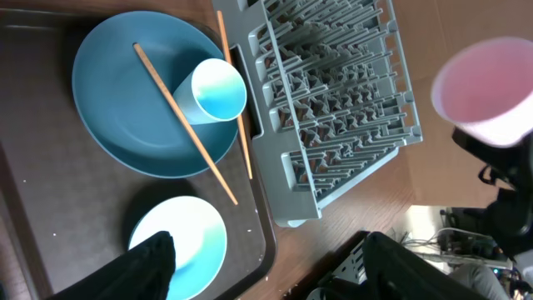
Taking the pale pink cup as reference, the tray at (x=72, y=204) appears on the left side in the photo.
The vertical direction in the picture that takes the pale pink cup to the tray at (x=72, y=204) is down.
